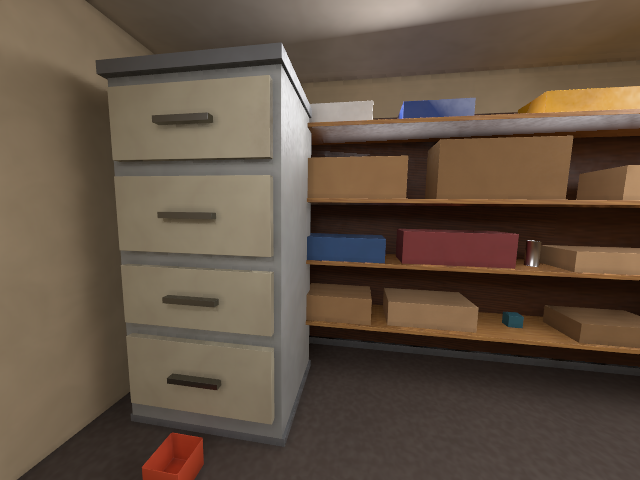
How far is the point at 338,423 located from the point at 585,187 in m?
2.856

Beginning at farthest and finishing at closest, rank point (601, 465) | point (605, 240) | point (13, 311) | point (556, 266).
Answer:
point (605, 240) → point (556, 266) → point (601, 465) → point (13, 311)

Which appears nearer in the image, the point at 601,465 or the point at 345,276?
the point at 601,465

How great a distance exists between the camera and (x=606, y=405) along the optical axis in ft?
6.717

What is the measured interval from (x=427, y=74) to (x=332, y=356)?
3.143 m

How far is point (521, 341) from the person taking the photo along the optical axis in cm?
201.0

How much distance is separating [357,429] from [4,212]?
2558 mm

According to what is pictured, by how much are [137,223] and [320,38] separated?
2006mm

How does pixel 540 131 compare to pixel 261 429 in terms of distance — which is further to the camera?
pixel 540 131

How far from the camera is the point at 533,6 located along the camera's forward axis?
5.505 feet

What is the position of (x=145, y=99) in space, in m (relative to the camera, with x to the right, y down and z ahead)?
(-1.055, -0.850, 1.476)

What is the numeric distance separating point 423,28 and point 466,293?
2.419 meters

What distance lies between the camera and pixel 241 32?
6.444ft

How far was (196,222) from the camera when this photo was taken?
1.510 metres

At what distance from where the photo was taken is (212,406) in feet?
5.369

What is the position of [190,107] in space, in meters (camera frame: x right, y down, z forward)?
(-0.762, -0.780, 1.437)

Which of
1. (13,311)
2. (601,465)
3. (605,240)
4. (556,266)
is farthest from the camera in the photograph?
(605,240)

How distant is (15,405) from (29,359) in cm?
24.4

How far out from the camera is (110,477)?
143.8 cm

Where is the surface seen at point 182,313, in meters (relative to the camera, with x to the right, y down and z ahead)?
(-0.899, 0.480, 1.596)

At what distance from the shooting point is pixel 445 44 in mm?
2066

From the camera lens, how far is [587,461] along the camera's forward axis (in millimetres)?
1576

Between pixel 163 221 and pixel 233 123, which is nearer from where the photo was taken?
pixel 233 123
